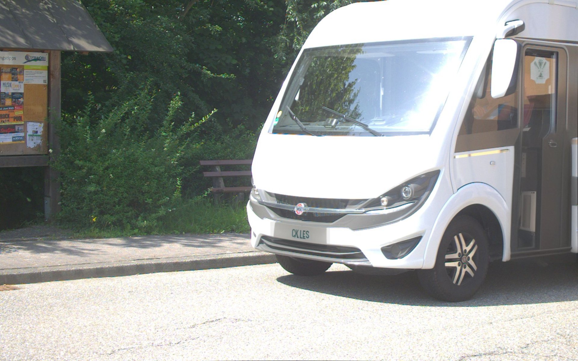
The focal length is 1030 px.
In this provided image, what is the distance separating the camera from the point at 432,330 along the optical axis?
7.41 meters

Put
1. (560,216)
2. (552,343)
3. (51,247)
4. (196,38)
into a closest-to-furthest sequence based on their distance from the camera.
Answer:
(552,343)
(560,216)
(51,247)
(196,38)

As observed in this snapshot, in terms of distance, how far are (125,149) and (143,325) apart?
481 cm

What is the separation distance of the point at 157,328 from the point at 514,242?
11.2 feet

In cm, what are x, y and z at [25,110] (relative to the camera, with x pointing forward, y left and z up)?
(1174, 298, 75)

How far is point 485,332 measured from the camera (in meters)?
7.37

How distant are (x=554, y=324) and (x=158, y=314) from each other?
118 inches

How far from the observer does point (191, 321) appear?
7432 mm

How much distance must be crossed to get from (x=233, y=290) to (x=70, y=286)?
141 cm

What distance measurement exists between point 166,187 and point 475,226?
4.63 meters

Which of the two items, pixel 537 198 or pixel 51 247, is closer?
pixel 537 198

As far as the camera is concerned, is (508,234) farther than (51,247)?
No

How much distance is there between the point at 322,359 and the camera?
6367 mm

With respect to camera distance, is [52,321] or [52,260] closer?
[52,321]

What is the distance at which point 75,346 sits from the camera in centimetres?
653

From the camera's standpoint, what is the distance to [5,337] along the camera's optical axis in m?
6.75

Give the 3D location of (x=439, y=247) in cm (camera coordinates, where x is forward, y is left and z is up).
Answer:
(837, -123, -57)

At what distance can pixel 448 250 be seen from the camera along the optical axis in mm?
8466

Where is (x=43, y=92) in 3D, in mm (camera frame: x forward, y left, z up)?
(11908, 2812, 963)

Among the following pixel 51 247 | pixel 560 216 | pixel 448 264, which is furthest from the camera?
pixel 51 247

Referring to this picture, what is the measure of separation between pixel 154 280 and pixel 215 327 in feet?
7.56

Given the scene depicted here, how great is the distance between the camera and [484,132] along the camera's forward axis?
8440 mm

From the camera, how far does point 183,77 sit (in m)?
15.1
